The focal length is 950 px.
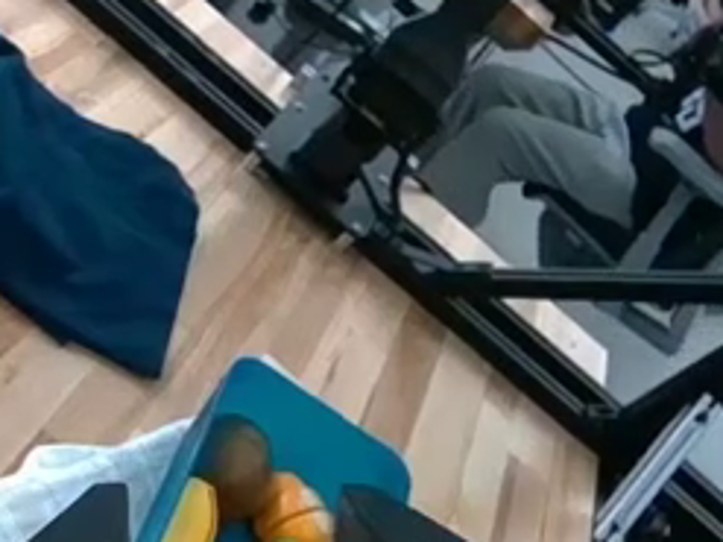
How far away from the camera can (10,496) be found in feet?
1.448

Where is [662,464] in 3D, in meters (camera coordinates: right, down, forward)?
(0.257, 0.171, 0.886)

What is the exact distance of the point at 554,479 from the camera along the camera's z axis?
867 mm

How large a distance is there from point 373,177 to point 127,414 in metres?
0.393

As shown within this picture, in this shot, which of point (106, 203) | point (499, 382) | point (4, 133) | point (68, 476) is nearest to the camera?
point (68, 476)

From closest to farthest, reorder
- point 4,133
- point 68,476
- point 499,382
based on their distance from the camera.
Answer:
point 68,476
point 4,133
point 499,382

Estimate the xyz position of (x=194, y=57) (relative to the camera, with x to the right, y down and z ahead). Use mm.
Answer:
(-157, -198, 891)

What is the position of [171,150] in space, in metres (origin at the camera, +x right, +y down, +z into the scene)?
(-0.161, -0.101, 0.794)

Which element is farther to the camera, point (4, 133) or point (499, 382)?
point (499, 382)

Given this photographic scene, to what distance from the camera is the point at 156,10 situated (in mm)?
890

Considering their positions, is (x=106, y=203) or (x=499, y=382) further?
(x=499, y=382)

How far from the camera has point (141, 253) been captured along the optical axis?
0.666m

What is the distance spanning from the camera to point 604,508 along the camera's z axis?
876mm

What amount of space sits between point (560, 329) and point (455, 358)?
0.196 meters

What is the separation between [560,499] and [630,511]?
6.5cm

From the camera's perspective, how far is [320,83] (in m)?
0.908

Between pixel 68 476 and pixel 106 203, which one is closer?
pixel 68 476

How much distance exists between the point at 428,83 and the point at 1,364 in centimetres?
43.3

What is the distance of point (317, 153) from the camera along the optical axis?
859 mm

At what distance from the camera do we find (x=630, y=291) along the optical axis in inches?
33.34

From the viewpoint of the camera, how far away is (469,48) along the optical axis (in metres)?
0.831

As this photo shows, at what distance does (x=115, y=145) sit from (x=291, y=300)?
0.186m

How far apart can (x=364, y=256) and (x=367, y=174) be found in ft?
0.244
